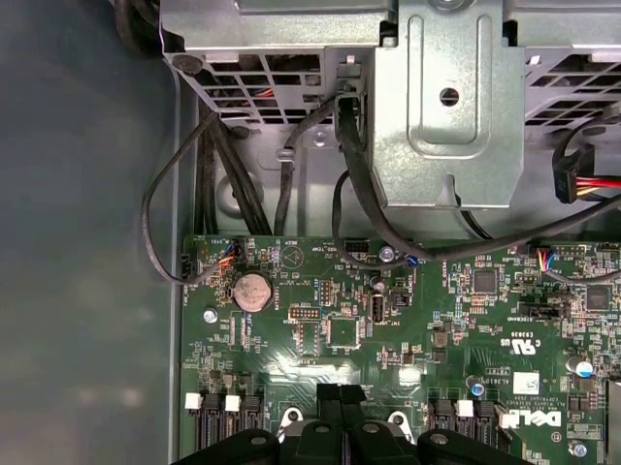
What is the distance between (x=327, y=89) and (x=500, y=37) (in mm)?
68

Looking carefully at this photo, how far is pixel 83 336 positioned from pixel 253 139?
141mm

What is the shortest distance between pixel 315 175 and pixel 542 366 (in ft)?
0.52

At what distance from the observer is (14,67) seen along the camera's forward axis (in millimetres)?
101

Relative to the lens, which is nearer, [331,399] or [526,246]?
[331,399]

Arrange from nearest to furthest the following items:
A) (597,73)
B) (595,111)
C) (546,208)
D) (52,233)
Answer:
(52,233), (597,73), (595,111), (546,208)

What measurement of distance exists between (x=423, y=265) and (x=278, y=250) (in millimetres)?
77

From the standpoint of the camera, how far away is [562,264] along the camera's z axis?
200 mm

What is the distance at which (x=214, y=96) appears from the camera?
0.572ft

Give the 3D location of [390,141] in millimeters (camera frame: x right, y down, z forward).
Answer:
(26, -31, 124)

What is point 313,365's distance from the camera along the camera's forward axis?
0.676ft

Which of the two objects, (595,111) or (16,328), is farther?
(595,111)

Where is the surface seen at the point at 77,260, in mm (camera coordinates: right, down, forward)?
(-78, 7, 128)

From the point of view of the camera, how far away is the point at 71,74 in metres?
0.12

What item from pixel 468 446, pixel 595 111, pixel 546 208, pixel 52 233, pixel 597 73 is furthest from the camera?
pixel 546 208

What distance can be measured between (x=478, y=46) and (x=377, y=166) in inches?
1.98

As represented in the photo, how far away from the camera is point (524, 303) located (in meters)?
0.20

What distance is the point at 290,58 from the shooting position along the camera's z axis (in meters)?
0.14

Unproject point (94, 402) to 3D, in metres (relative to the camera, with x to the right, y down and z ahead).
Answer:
(-0.078, 0.060, 0.138)

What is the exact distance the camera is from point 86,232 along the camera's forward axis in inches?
5.24

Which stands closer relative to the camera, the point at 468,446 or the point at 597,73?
the point at 468,446

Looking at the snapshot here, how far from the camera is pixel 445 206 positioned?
0.12 metres

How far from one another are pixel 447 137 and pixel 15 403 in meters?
0.15
